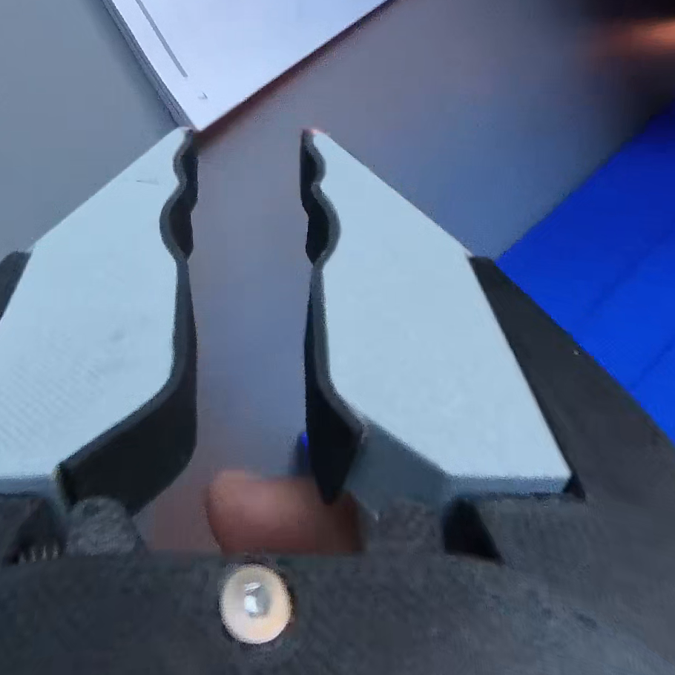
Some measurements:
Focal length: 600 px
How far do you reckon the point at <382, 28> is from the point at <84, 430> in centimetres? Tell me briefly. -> About 16cm.
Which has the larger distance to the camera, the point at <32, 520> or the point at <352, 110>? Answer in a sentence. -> I think the point at <352, 110>.
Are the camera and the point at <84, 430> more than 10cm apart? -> No
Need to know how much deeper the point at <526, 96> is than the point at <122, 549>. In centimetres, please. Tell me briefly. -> About 16cm.
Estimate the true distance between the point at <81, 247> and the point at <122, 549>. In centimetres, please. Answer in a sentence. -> It's about 5cm.
